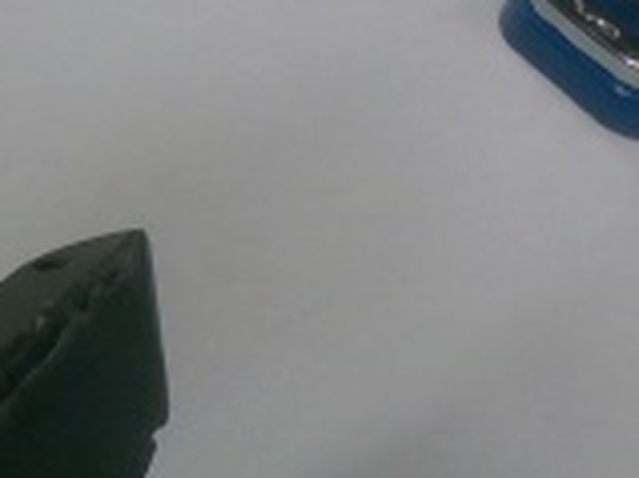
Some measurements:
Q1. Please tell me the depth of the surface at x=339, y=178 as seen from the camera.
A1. The surface at x=339, y=178 sits about 19.0 cm away.

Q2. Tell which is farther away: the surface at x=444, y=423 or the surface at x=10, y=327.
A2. It would be the surface at x=444, y=423.

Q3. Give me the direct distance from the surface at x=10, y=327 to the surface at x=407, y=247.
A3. That's roughly 11.0 cm.

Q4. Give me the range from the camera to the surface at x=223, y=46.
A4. Roughly 21.4 cm from the viewpoint.

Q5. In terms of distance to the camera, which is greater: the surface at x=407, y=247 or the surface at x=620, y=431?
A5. That would be the surface at x=407, y=247.

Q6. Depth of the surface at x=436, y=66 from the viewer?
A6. I'd estimate 21.0 cm.

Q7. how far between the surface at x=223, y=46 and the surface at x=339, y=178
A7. 4.9 cm

